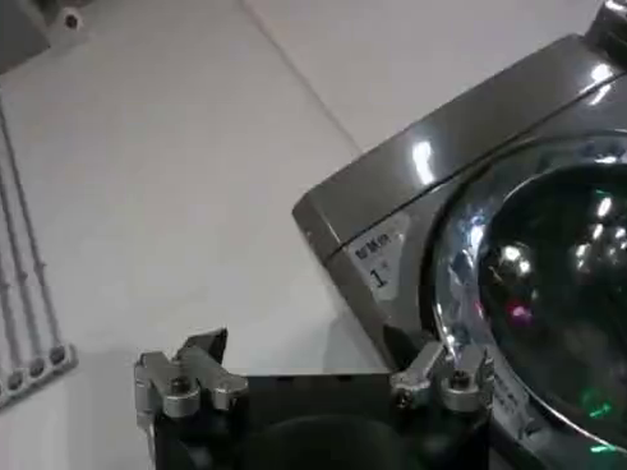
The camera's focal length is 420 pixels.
At which pixel can you see a door, and how far away, in m? column 571, row 308, 0.7 metres
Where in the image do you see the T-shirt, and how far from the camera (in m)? I don't see the T-shirt anywhere in the frame.
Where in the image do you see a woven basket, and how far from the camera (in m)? I can't spot any woven basket.
